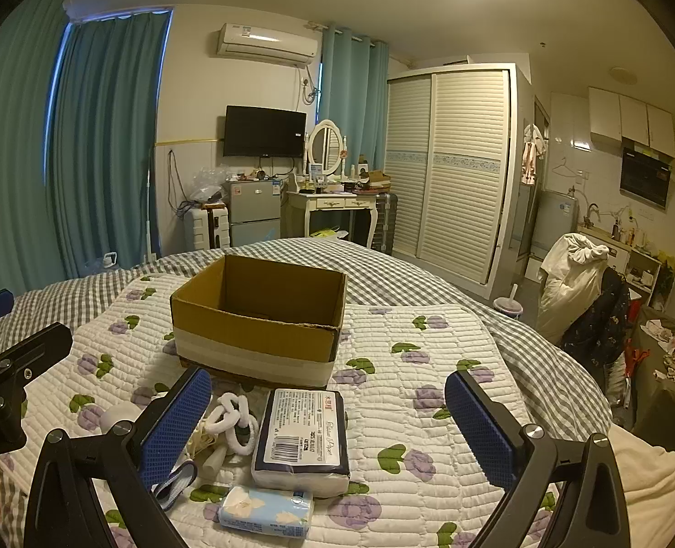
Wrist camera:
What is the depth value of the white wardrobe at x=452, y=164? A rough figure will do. 2.2 metres.
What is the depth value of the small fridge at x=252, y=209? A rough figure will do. 1.9 metres.
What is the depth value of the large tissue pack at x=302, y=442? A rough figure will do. 0.2 metres.
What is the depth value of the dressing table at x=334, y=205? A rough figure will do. 2.3 metres.
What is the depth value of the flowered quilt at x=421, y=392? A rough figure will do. 0.4 metres.
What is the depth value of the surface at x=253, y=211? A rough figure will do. 2.0 metres.
